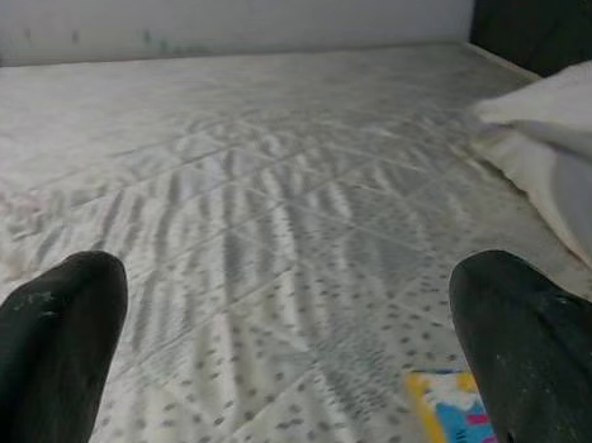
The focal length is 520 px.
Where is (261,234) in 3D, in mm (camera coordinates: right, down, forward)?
(-38, 15, 560)

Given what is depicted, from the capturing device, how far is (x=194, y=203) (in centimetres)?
62.8

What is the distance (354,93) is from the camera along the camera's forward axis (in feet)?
3.365

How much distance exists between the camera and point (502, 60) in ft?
3.994

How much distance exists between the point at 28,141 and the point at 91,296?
864 mm

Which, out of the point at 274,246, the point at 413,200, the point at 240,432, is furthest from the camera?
the point at 413,200

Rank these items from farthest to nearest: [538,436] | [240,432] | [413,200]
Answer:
[413,200] > [240,432] > [538,436]

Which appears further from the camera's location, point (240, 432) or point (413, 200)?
point (413, 200)

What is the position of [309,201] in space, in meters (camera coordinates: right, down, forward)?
(0.016, -0.023, 0.630)

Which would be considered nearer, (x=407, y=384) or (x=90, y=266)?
(x=90, y=266)

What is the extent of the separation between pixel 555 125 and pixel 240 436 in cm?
44.2

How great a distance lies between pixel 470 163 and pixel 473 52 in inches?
27.70

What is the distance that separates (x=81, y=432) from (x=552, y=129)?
575mm

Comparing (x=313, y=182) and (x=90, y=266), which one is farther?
(x=313, y=182)

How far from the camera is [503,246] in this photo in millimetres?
551

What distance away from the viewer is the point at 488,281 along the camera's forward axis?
3.59 inches

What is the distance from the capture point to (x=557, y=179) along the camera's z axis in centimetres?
54.1

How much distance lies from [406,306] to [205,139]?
1.561 feet

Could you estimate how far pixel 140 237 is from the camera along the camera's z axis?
55.9 cm

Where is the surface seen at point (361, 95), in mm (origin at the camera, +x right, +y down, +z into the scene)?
(125, -241, 1016)

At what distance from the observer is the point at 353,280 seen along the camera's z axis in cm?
48.7

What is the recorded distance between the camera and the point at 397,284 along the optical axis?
0.484 m

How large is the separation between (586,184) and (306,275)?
0.273 metres
